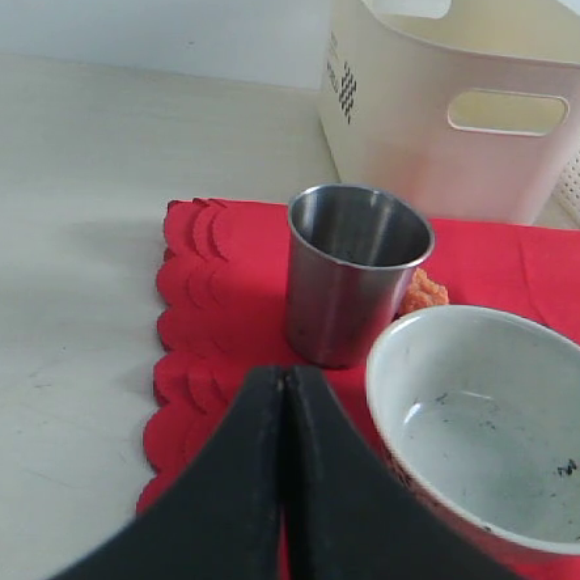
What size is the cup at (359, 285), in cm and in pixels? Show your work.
Physical span ≈ 9.5 cm
Edge pixels: (357, 363), (362, 187)
Span in pixels = √((362 - 357)² + (363 - 187)²) = 176 px
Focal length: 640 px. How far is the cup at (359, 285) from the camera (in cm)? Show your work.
Distance from the camera = focal length · physical span / span in pixels = 640 · 9.5 / 176 = 34.5 cm
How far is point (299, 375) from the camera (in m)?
0.110
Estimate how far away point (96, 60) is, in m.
0.651
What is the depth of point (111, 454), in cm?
29.3
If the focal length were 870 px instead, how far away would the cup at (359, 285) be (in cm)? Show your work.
Distance from the camera = focal length · physical span / span in pixels = 870 · 9.5 / 176 = 47.0 cm
